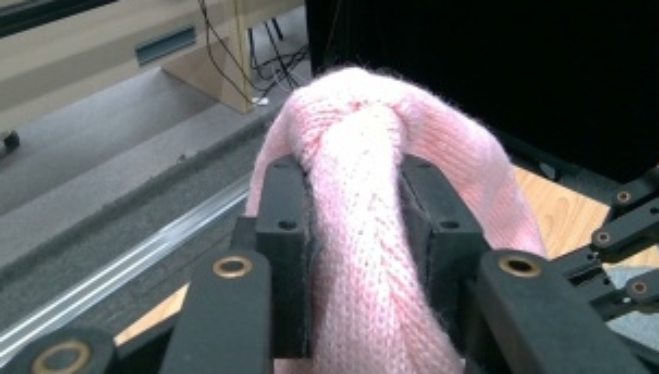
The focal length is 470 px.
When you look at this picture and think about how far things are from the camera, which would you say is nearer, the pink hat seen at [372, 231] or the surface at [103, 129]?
The pink hat seen at [372, 231].

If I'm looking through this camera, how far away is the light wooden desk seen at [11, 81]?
110.6 cm.

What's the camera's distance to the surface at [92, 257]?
125.2 cm.

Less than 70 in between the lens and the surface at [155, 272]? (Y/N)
Y.

